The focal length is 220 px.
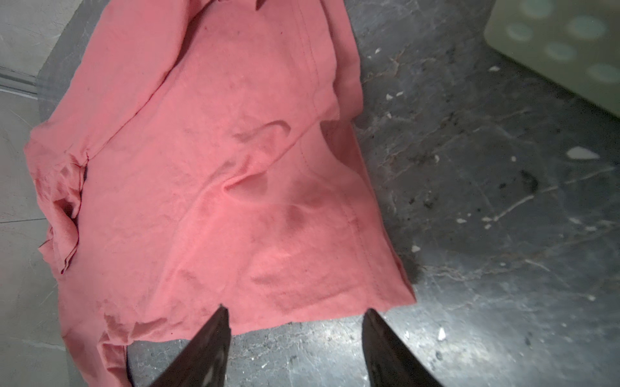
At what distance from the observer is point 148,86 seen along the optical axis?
0.817 ft

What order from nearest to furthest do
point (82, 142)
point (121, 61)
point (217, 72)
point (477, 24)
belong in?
1. point (477, 24)
2. point (217, 72)
3. point (121, 61)
4. point (82, 142)

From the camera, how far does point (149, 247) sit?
26.1cm

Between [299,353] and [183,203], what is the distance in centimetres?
17.0

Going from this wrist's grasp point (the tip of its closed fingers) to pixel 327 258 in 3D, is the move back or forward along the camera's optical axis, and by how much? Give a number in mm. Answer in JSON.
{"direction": "forward", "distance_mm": 52}

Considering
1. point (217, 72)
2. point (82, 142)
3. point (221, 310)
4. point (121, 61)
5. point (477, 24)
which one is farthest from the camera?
point (82, 142)

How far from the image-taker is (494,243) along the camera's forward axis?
10.9cm

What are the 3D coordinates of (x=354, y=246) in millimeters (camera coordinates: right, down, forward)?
(36, 32, 137)

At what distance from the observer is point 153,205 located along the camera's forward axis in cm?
25.3

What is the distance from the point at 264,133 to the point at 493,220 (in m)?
0.15

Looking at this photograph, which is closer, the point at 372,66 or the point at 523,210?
the point at 523,210

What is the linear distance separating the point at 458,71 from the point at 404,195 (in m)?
0.07

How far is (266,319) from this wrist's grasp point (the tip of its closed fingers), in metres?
0.09

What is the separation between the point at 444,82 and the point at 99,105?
41.0 cm

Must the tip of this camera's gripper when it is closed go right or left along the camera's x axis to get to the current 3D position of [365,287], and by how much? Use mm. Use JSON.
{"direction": "right", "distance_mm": 43}

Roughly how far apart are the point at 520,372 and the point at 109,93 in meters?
0.46

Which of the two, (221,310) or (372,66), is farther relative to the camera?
(372,66)

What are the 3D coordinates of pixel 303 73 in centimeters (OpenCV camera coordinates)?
(0.4, -7.9, 15.3)

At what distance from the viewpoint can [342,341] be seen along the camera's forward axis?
0.15 meters

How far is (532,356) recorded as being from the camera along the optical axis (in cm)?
10.3

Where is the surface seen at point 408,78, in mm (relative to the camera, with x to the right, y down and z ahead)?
(63, -61, 124)

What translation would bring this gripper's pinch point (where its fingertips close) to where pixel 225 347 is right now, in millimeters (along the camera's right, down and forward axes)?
(-25, 2, -16)

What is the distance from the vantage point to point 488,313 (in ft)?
0.36

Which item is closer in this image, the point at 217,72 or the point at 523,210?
the point at 523,210

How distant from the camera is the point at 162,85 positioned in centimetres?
23.6

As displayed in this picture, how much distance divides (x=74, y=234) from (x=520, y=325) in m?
0.55

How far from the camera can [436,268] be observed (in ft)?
0.40
